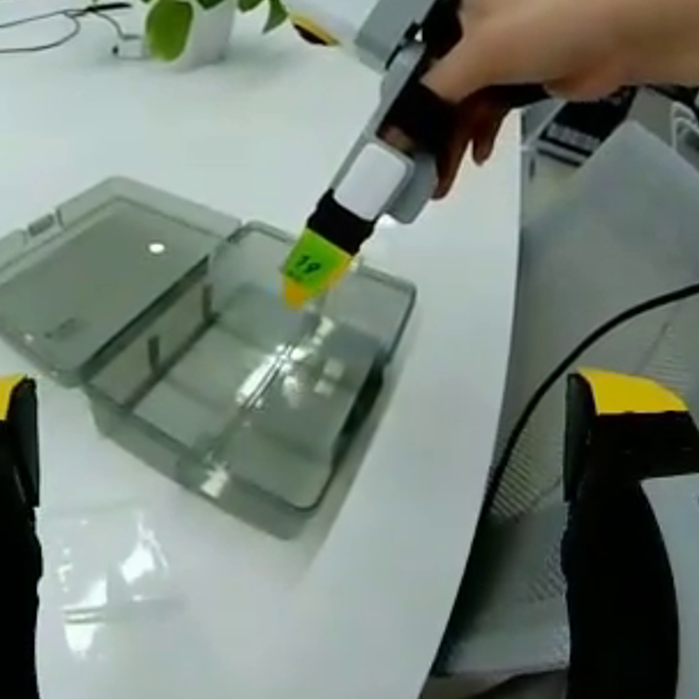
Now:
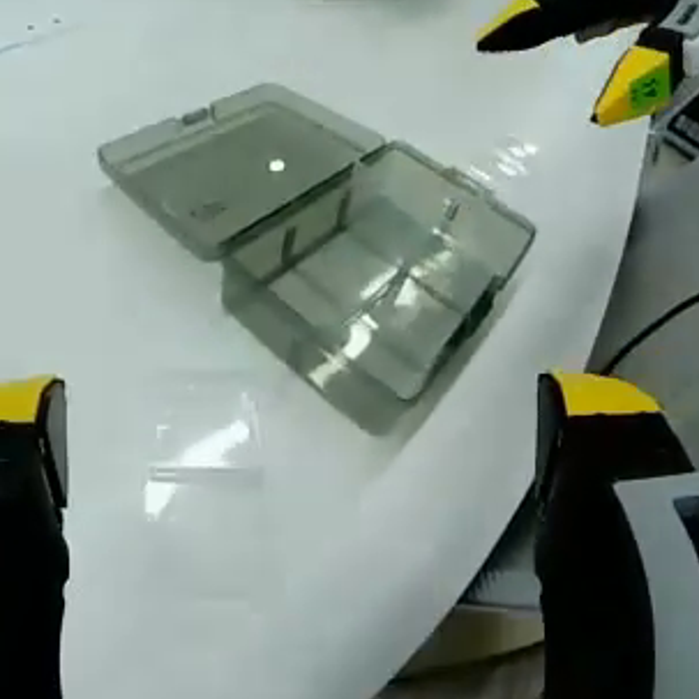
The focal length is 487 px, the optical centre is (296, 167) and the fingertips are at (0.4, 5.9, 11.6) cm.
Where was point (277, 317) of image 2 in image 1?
[152, 438]
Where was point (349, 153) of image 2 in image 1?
[204, 242]
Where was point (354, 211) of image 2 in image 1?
[219, 303]
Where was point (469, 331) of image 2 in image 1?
[363, 413]
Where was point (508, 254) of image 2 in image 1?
[391, 321]
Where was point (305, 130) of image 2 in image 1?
[157, 223]
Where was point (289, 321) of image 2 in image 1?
[164, 443]
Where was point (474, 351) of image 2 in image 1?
[372, 433]
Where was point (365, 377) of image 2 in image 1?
[257, 489]
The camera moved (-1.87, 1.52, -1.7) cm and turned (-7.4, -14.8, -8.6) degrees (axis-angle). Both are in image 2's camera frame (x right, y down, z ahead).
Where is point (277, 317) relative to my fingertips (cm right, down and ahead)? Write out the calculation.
In image 1: (152, 438)
Lens distortion: too large to triangulate
Depth ≈ 21.0 cm
Right of the camera ≈ -0.8 cm
Down from the camera ≈ 6.7 cm
From the fingertips = (right, down, depth) - fingertips = (-0.8, 6.7, 21.0) - (0.4, 5.9, 11.6) = (-1.2, 0.8, 9.4) cm
Is that point where the fingertips would close? no
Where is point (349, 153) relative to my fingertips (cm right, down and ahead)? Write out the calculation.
In image 1: (204, 242)
Lens distortion: too large to triangulate
Depth ≈ 33.8 cm
Right of the camera = (x - centre x) × depth / focal length = (349 - 296) × 33.8 / 487 = 3.7 cm
Down from the camera = (y - centre y) × depth / focal length = (153 - 167) × 33.8 / 487 = -1.0 cm
From the fingertips = (right, down, depth) - fingertips = (3.7, -1.0, 33.8) - (0.4, 5.9, 11.6) = (3.3, -6.9, 22.2) cm
Is that point where the fingertips would close? no
